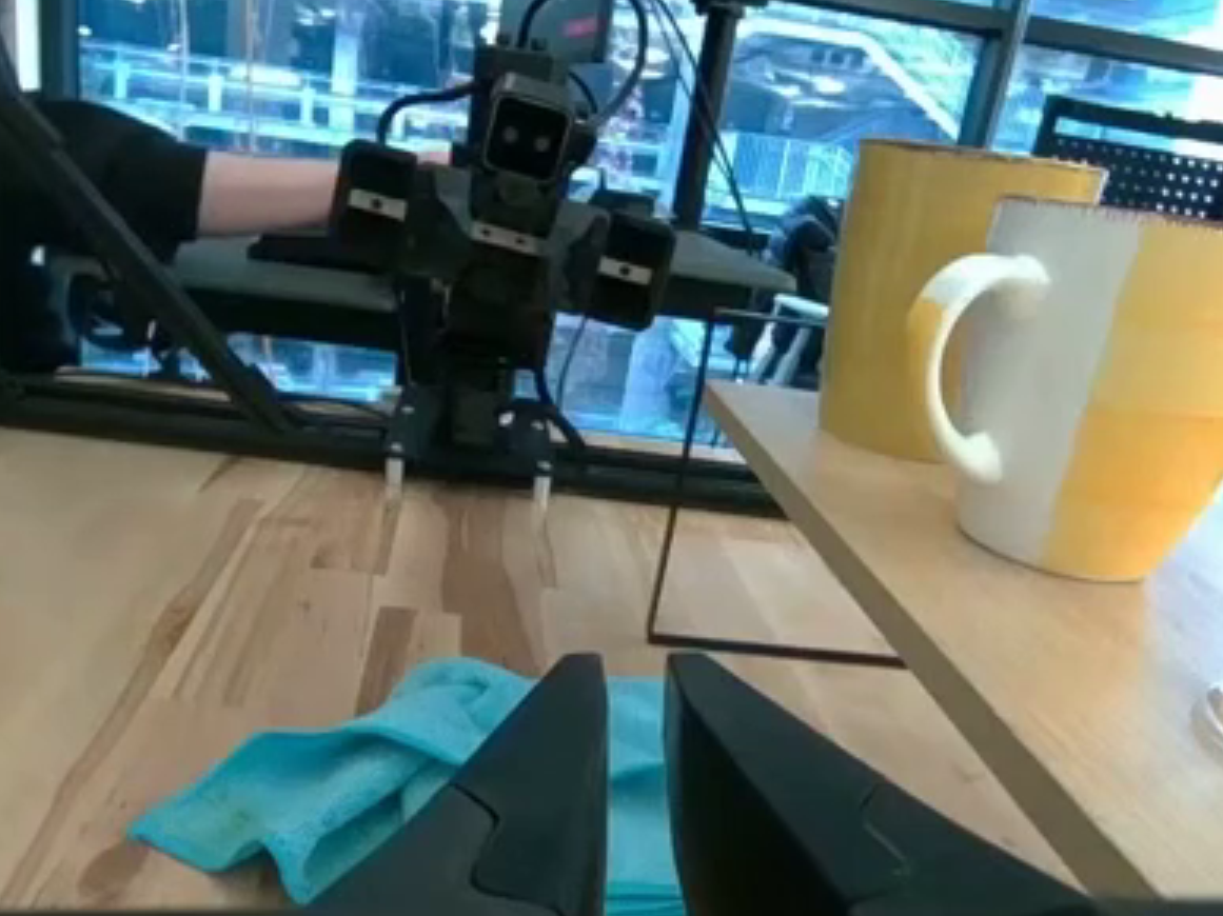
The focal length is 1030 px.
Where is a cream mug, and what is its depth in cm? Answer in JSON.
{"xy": [1132, 311], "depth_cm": 26.6}
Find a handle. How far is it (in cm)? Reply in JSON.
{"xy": [978, 276], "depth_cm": 27.3}
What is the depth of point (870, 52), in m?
3.734
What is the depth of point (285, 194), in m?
0.945
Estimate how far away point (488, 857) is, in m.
0.064
